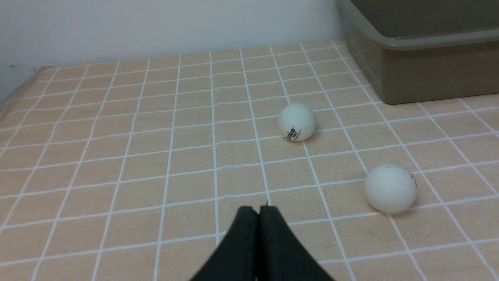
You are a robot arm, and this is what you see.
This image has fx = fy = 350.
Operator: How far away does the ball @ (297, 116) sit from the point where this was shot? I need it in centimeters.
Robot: ~35.4 cm
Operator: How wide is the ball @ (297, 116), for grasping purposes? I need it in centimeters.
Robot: ~3.8 cm
